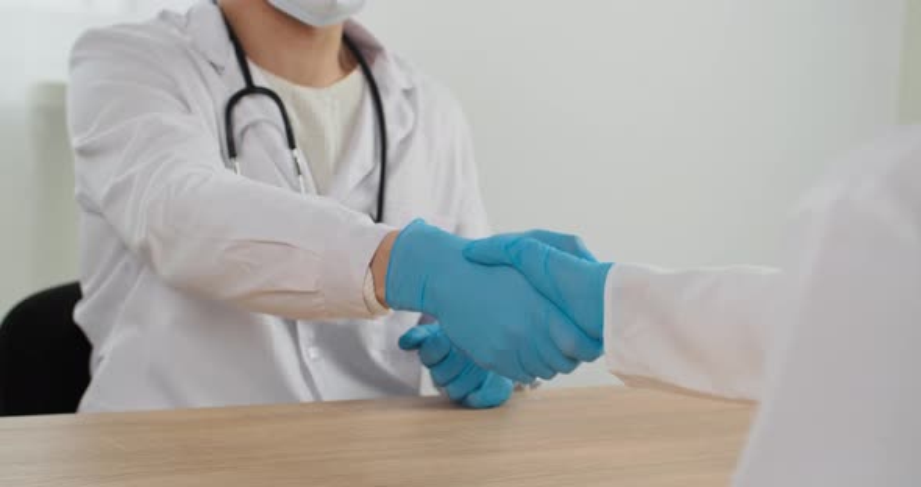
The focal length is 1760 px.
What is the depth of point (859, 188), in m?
1.071
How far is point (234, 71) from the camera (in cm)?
226.9
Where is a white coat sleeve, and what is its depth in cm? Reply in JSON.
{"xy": [200, 195], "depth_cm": 191.0}
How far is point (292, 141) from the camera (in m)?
2.235
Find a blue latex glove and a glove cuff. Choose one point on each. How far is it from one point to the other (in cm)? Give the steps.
Blue latex glove: pixel (484, 306), depth ~ 173.6 cm
Glove cuff: pixel (417, 266), depth ~ 179.5 cm
Gap in the image plane ~ 7.8 cm
Depth gap = 179.5 - 173.6 = 5.9 cm
Distance = sqrt(gap in the image plane**2 + depth gap**2) = sqrt(7.8**2 + 5.9**2) = 9.8 cm
